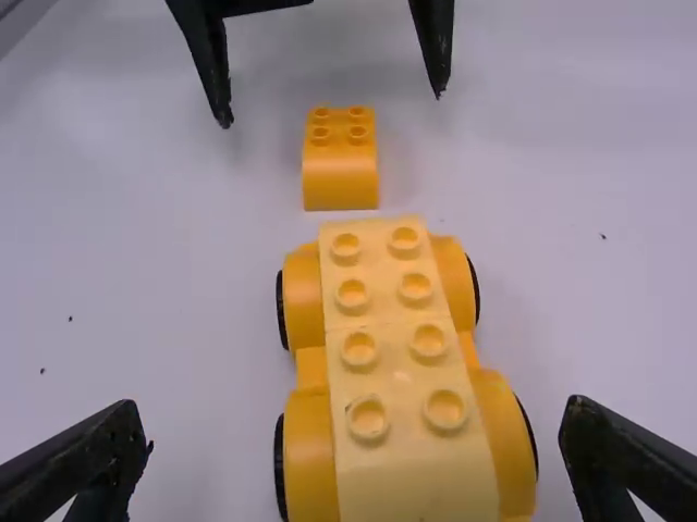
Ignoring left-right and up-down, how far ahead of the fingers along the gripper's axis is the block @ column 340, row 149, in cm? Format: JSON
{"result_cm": 11.4}
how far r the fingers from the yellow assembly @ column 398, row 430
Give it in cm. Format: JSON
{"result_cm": 1.1}
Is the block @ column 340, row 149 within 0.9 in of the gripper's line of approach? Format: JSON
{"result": false}
